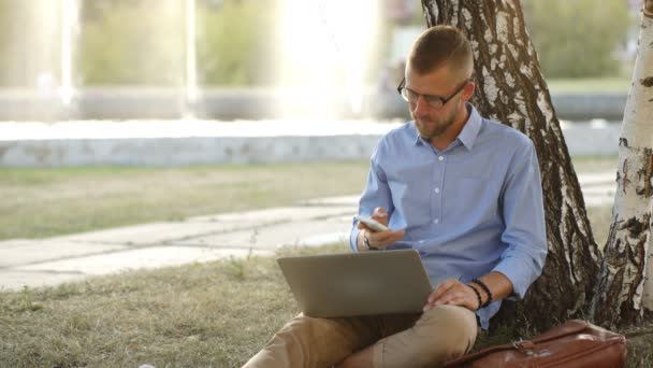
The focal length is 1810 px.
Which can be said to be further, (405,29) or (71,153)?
(405,29)

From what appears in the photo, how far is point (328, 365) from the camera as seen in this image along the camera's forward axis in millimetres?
5198

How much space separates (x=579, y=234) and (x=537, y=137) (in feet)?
1.24

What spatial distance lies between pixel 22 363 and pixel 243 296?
1651 millimetres

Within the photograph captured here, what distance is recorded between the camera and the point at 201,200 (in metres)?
13.2

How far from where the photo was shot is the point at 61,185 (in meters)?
14.7

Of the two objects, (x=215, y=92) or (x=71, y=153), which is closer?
(x=71, y=153)

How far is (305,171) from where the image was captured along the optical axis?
16.2m

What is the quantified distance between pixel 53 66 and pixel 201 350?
114ft

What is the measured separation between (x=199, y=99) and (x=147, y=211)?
22.0 meters

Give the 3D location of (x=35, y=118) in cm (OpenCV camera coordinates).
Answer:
(-416, -93, 2583)

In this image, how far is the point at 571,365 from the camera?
4.80m

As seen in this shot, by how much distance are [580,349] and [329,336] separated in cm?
76

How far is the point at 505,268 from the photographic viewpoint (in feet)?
16.5

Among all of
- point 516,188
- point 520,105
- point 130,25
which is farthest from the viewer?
point 130,25

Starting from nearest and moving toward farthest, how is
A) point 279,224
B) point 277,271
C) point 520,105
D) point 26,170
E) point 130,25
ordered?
point 520,105 < point 277,271 < point 279,224 < point 26,170 < point 130,25

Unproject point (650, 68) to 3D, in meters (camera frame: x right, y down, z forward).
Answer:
(1.05, -0.37, 5.86)

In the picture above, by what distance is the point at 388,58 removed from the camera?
4663 cm

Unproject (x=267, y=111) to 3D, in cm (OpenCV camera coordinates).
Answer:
(-100, -124, 3100)

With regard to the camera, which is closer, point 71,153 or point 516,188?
point 516,188

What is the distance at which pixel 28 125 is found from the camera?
2290cm

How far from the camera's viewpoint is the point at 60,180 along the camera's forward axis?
15.2m

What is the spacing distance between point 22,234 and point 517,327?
5246mm
